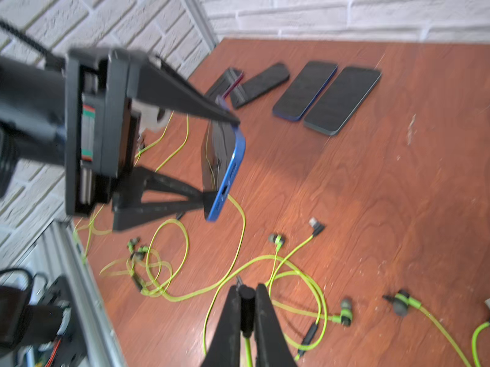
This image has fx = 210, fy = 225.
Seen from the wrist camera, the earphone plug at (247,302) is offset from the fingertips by 0.1 centimetres left.
